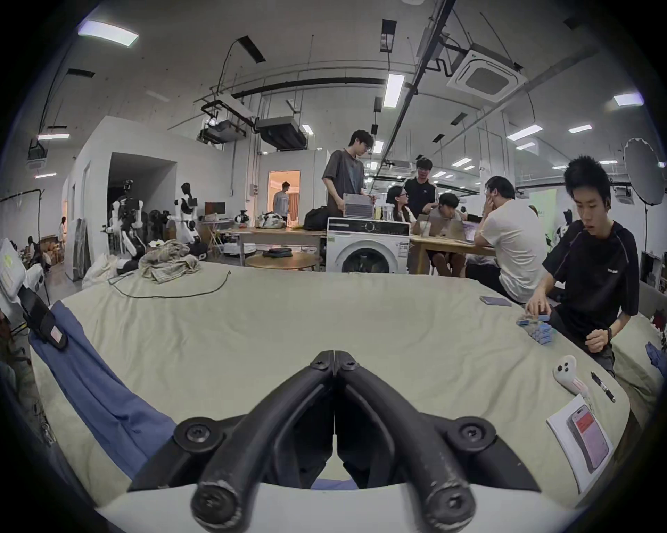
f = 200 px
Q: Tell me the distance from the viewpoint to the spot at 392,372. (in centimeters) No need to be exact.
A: 33cm
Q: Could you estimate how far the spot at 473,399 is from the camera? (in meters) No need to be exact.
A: 0.23m
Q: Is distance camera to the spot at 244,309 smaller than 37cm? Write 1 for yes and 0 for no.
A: 0
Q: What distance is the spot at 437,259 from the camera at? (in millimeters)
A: 1939mm
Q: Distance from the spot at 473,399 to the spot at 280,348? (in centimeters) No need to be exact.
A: 39cm
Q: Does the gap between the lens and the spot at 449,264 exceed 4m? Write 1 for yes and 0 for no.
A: 0
